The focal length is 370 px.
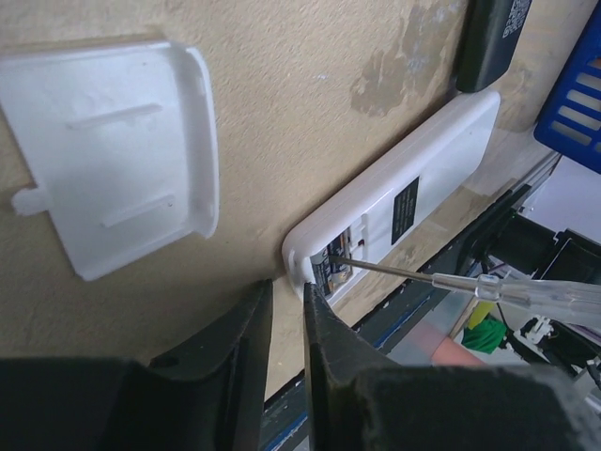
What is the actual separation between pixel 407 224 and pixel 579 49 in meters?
0.281

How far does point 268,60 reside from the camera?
0.093 m

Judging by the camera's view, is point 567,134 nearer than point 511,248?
Yes

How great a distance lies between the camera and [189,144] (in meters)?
0.086

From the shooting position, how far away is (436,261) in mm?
354

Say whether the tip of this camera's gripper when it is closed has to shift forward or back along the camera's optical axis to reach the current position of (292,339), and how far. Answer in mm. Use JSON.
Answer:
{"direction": "forward", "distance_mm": 54}

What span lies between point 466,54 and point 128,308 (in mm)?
167

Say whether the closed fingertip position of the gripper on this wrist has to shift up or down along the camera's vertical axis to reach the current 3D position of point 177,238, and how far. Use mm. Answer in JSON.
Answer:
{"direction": "up", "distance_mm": 22}

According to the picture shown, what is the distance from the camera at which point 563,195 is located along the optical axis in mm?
663

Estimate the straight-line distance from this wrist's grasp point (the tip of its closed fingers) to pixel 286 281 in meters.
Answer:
0.014

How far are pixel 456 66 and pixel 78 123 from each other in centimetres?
16.7

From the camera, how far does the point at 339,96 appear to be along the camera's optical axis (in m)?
0.121

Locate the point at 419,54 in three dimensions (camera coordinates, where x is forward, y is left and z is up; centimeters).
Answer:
(14.4, -4.5, 6.9)

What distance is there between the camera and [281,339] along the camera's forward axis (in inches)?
7.53

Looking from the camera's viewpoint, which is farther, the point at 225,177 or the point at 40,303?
the point at 225,177

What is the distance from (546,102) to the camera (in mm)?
355

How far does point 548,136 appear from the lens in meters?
0.363

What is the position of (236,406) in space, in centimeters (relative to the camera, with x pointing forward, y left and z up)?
(6.5, 1.3, -3.2)

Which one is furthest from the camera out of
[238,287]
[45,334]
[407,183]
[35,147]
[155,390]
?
[407,183]

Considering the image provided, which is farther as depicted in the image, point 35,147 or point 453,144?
point 453,144

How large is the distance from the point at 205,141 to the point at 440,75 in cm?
12.6

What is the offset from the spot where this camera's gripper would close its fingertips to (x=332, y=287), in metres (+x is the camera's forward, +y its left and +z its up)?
(0.020, -0.020, -0.002)

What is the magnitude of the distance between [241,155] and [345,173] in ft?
0.188

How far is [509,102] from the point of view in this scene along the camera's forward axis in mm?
270

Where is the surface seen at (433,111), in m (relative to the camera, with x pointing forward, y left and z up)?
(0.181, -0.063, 0.058)

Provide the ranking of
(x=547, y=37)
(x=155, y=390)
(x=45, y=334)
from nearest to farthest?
(x=155, y=390) < (x=45, y=334) < (x=547, y=37)
